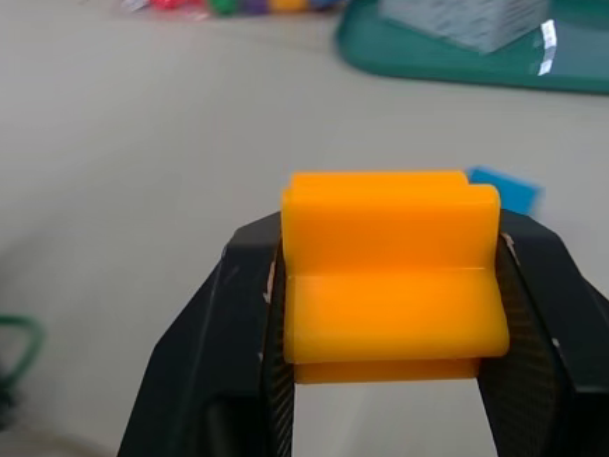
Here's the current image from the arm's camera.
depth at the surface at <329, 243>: 7.7 cm.
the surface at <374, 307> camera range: 7.6 cm.
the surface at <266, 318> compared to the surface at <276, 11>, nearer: The surface at <266, 318>.
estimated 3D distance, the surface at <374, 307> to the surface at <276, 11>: 42.3 cm.
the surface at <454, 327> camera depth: 7.3 cm.
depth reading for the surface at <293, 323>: 7.5 cm.
